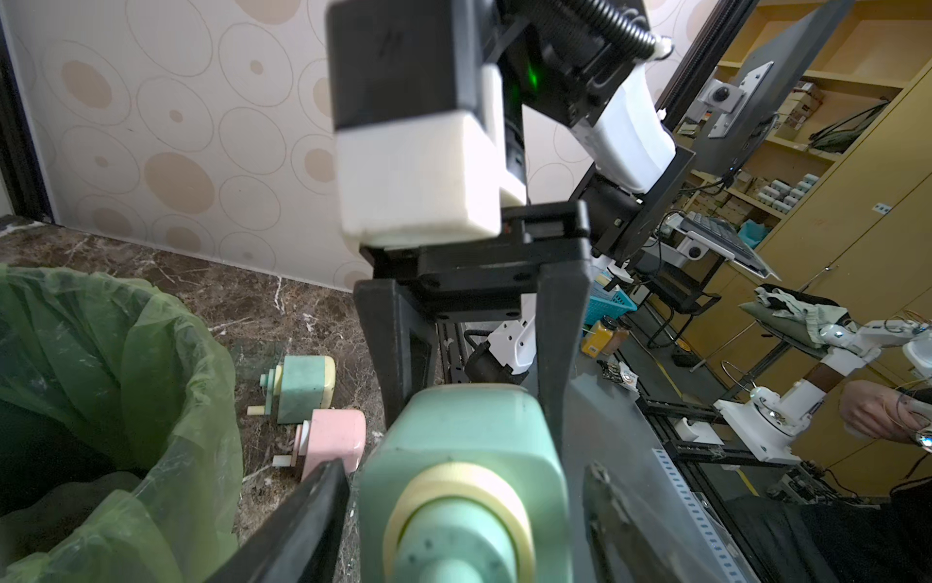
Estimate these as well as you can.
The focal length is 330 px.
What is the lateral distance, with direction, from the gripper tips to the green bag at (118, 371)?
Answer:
10.3 inches left
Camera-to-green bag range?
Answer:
about 9.7 inches
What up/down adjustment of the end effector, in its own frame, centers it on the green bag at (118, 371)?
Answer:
2.9 inches down
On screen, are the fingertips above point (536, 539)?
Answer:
yes
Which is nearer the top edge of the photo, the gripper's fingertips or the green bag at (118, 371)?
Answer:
the green bag at (118, 371)
